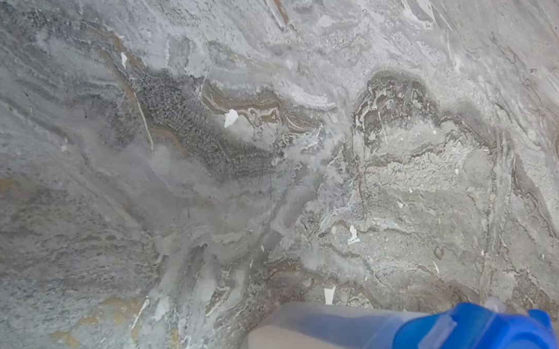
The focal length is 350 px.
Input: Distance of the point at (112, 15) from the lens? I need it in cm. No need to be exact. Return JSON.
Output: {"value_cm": 21}
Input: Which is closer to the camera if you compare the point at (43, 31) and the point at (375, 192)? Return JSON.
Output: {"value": "point at (43, 31)"}
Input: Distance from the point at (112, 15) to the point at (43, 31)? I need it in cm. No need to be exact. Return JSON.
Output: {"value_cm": 3}
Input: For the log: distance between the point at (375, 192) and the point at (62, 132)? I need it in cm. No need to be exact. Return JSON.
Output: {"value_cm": 21}
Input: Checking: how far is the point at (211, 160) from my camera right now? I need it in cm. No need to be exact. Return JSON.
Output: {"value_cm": 22}
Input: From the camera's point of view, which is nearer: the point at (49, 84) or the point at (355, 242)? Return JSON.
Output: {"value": "point at (49, 84)"}
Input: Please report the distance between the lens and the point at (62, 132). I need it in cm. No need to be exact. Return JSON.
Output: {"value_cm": 18}
